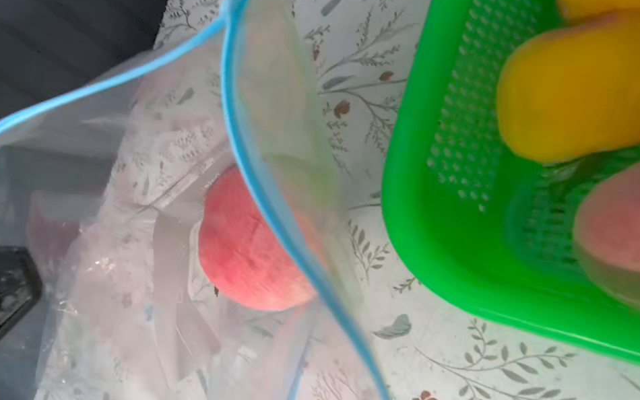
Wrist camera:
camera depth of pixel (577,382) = 299 mm.
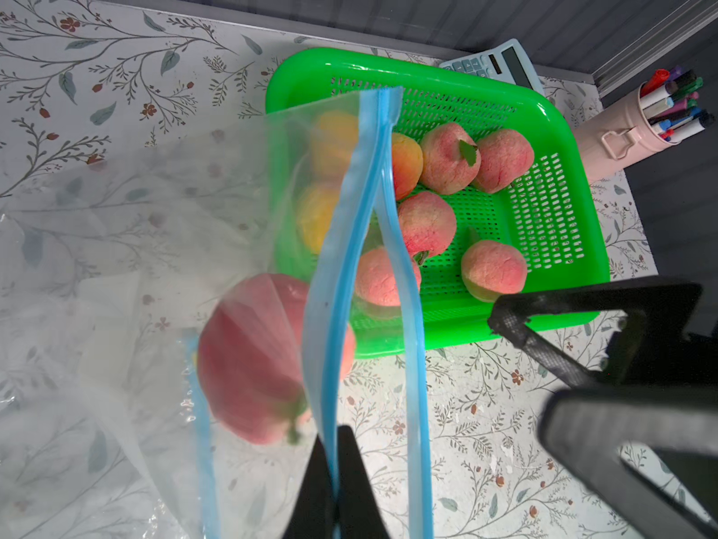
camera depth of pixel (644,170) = 623 mm.
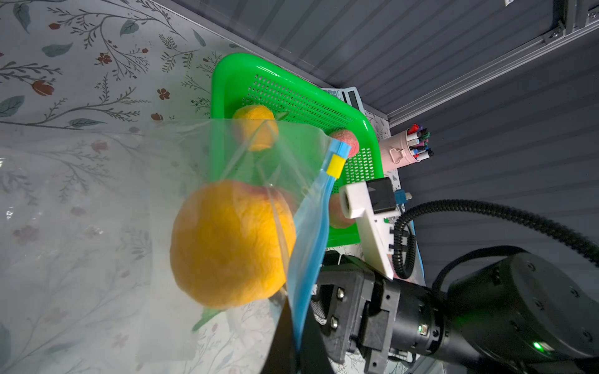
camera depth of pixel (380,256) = 164 mm.
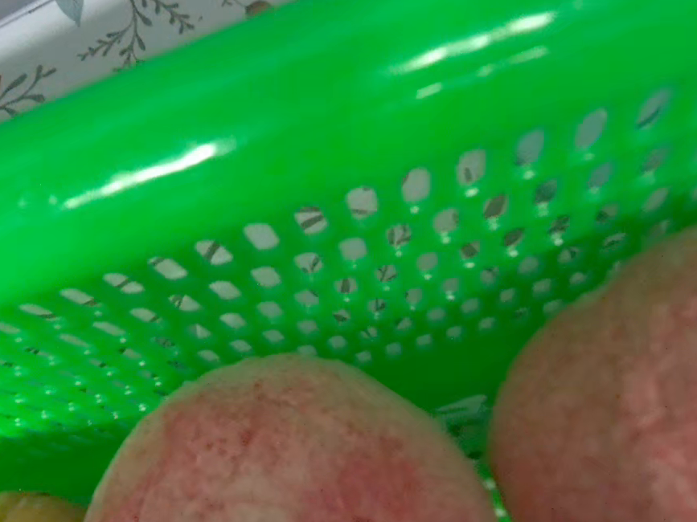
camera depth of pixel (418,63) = 70 mm.
